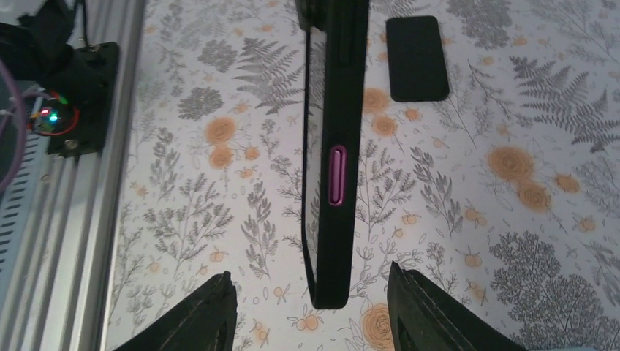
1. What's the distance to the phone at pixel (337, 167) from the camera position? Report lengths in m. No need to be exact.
0.10 meters
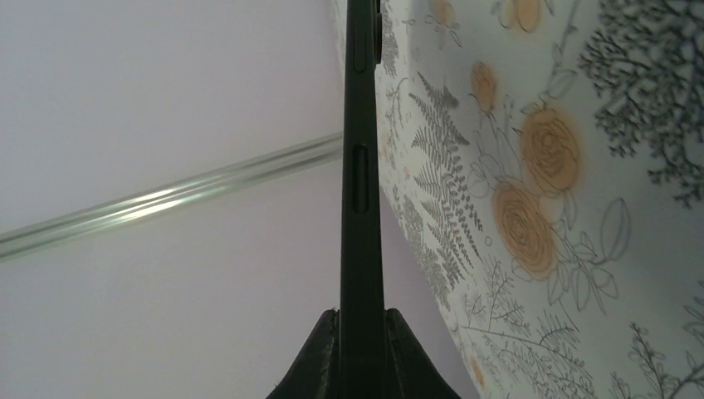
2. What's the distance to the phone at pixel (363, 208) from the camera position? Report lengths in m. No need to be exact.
0.08 meters
